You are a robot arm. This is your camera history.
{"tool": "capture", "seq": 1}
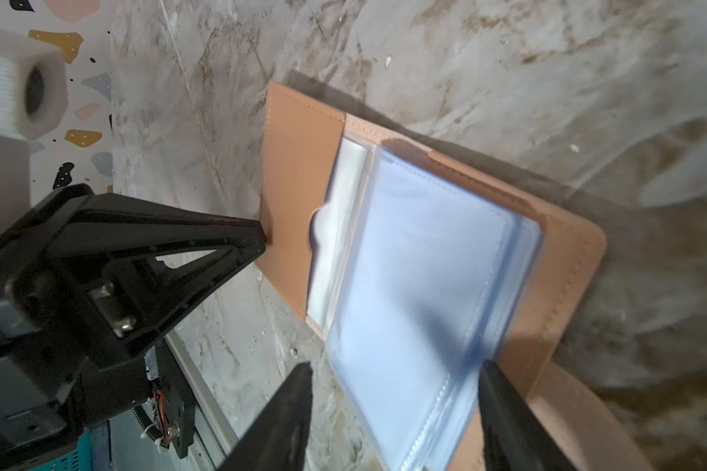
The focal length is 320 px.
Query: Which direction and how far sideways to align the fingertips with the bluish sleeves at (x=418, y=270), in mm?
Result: right by 7
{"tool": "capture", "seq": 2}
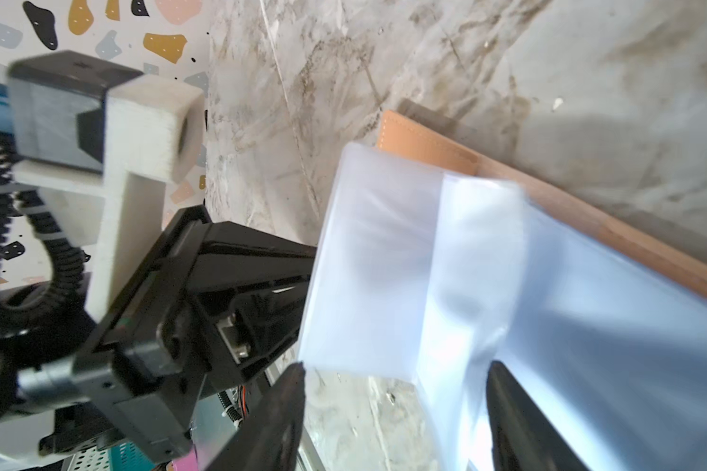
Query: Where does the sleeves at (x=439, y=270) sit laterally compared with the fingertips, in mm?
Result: right by 13
